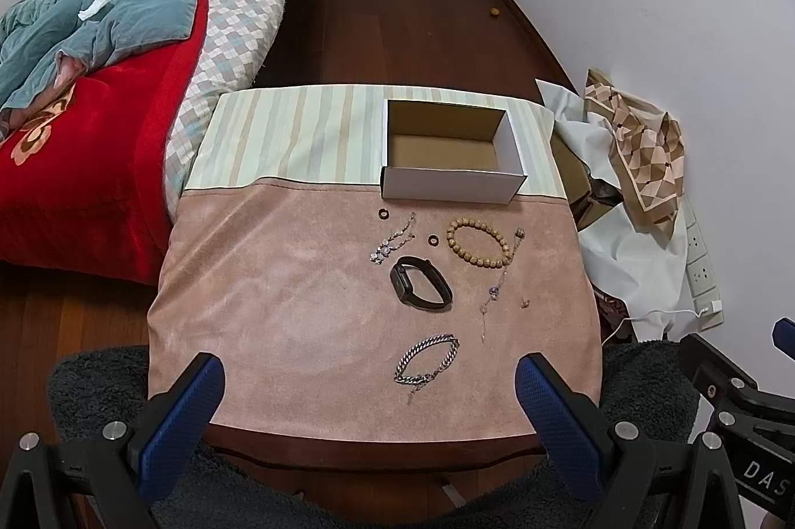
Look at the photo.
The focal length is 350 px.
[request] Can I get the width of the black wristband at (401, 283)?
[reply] ~6.0 cm
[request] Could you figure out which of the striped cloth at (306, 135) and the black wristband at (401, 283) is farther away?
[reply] the striped cloth
